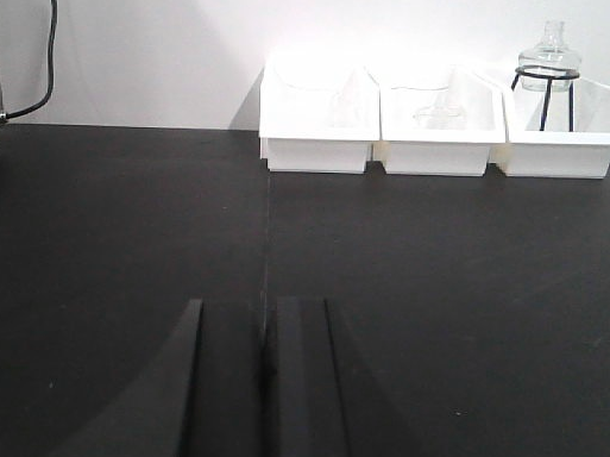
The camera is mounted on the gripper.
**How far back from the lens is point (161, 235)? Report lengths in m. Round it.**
0.58 metres

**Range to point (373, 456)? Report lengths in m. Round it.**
0.07 metres

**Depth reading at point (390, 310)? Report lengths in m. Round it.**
0.48 metres

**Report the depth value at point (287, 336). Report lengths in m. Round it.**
0.10 metres

